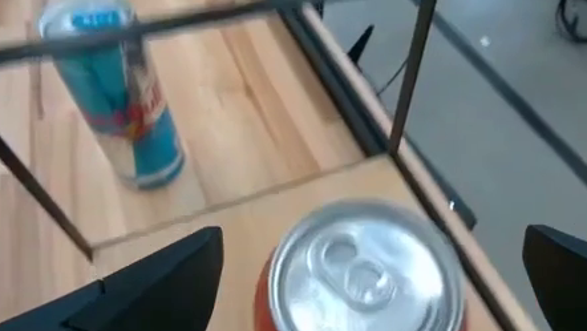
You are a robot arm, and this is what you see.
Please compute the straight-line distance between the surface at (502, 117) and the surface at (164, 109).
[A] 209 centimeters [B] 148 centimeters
B
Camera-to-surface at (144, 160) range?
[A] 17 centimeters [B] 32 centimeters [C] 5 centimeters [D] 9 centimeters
B
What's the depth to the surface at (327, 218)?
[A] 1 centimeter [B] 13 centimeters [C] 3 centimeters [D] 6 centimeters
B
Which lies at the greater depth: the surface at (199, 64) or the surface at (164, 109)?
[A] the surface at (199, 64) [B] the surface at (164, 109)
A
